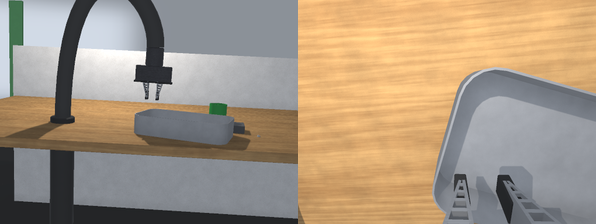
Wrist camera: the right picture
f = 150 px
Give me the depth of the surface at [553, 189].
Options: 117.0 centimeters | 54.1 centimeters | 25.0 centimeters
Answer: 25.0 centimeters
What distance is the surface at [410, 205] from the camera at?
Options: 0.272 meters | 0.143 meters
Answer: 0.272 meters
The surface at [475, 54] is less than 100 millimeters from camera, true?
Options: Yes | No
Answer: No
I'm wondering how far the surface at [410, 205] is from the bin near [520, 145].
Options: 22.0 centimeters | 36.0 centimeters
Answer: 22.0 centimeters
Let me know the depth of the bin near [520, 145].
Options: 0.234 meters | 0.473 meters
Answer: 0.234 meters
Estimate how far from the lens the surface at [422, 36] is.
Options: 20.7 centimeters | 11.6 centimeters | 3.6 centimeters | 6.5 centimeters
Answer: 20.7 centimeters
